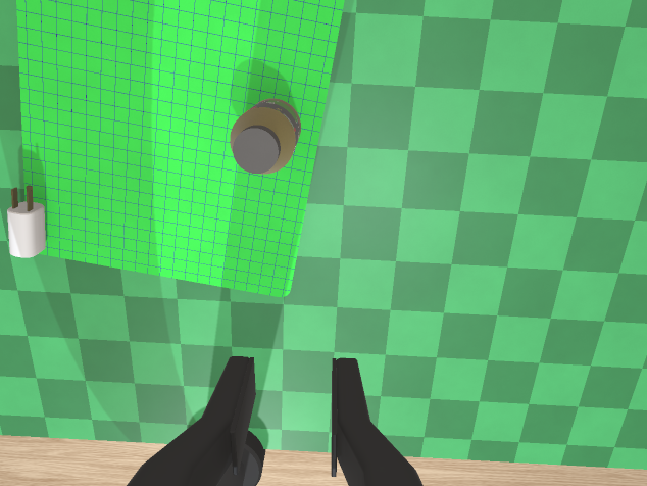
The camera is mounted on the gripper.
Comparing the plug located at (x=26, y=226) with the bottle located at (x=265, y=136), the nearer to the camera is the bottle.
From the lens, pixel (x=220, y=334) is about four hundred ninety-six millimetres away.
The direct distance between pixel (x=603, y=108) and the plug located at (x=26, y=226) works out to four hundred ninety-seven millimetres.
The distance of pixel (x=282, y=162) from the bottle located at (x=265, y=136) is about thirty-four millimetres.
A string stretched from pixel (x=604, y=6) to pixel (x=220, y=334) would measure four hundred thirty-seven millimetres.
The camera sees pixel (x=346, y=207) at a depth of four hundred forty-three millimetres.
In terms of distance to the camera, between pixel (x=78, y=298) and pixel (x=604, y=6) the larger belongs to pixel (x=78, y=298).
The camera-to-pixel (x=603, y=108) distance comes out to four hundred five millimetres.
